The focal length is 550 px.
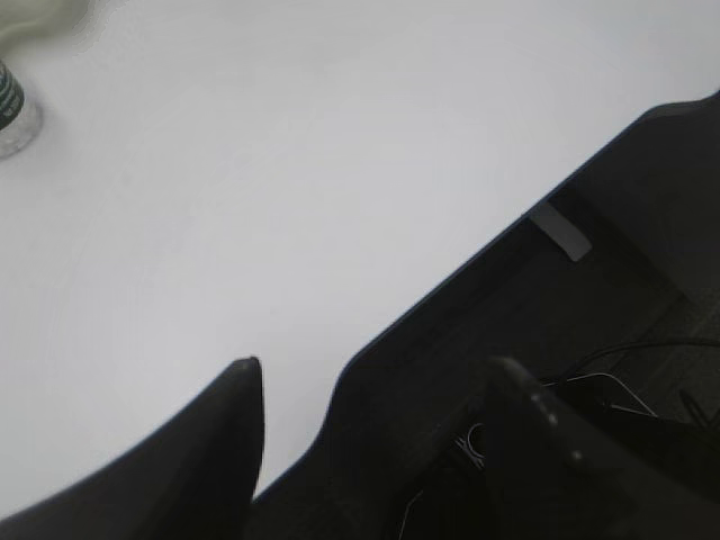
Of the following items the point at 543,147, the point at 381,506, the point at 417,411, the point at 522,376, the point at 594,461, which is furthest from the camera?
the point at 417,411

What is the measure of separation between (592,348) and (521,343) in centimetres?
13.6

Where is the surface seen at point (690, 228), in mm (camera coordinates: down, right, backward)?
(-37, 573, -970)

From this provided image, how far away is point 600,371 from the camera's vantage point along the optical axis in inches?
41.11

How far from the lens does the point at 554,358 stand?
3.480 ft

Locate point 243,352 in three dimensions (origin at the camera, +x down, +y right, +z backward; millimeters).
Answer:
(61, -69, -328)

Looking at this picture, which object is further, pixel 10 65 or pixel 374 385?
pixel 374 385

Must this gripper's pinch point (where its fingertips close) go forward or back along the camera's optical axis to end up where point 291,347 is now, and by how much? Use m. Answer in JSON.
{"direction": "forward", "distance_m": 0.210}

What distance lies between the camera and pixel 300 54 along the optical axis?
43.4 cm

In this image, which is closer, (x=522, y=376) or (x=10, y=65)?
(x=522, y=376)

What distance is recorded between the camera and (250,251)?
35.7cm

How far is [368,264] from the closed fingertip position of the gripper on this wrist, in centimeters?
23.7

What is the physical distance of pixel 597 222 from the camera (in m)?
1.185

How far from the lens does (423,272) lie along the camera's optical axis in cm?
35.4

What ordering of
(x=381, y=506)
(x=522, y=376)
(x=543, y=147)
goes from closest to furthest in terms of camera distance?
(x=522, y=376) < (x=543, y=147) < (x=381, y=506)

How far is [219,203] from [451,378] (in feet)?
2.507

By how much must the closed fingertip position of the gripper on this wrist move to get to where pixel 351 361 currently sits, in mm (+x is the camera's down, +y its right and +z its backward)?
(31, -8, -209)

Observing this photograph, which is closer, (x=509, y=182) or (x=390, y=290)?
(x=390, y=290)

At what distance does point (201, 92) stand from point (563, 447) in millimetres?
392

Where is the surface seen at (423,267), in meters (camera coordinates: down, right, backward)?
(0.011, 0.041, -0.356)

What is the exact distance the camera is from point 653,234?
3.449 ft

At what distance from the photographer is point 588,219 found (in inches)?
46.86

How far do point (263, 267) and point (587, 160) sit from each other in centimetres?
24.0

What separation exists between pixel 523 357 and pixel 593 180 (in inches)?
14.48

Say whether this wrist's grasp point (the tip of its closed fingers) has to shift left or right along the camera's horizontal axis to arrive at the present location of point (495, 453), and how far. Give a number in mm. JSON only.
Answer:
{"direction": "right", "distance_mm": 24}

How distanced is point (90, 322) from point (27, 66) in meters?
0.220

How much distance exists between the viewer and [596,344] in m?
1.076
